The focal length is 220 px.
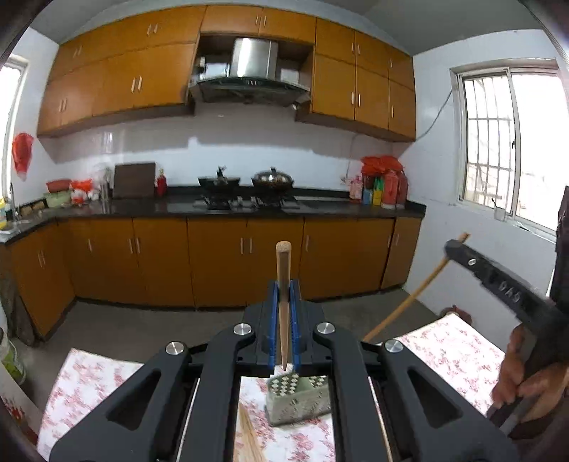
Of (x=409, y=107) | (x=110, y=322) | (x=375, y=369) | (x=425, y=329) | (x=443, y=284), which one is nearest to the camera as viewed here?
(x=375, y=369)

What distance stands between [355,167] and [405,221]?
73.8 cm

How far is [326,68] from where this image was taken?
4.431 ft

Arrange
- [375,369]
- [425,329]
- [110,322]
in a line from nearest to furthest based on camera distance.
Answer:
[375,369], [425,329], [110,322]

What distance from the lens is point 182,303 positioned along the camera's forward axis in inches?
55.63

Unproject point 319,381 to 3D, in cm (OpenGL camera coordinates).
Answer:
(5.7, -24.1, -28.9)

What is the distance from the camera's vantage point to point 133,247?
1.200 m

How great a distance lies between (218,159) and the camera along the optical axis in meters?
1.720

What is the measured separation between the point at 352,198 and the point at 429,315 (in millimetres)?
1327

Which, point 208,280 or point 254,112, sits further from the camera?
point 254,112

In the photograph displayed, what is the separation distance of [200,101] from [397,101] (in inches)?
68.98

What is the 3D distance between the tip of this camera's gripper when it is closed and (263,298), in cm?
150.9

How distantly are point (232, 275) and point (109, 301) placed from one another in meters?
1.133

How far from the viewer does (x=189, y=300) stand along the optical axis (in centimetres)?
141.9

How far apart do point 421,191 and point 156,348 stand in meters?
2.444

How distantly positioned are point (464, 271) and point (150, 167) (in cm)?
270.5

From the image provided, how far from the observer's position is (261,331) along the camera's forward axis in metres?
0.080

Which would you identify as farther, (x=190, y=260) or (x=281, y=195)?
(x=281, y=195)

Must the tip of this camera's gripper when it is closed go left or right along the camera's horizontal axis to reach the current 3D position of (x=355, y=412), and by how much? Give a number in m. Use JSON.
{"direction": "right", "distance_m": 0.019}

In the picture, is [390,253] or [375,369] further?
[390,253]

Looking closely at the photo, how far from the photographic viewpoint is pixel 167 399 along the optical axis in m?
0.043

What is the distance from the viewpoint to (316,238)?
151.6 cm

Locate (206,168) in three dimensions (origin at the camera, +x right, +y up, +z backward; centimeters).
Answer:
(-65.2, 52.2, -171.5)

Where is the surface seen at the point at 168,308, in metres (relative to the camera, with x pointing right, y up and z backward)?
(-0.885, -0.595, -1.443)

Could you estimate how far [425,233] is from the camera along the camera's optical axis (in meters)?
1.707

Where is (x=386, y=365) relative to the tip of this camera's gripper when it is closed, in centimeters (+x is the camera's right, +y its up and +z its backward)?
(3.6, -1.2, 7.2)

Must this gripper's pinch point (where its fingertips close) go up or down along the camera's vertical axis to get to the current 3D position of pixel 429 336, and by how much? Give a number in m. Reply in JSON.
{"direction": "down", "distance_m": 0.292}
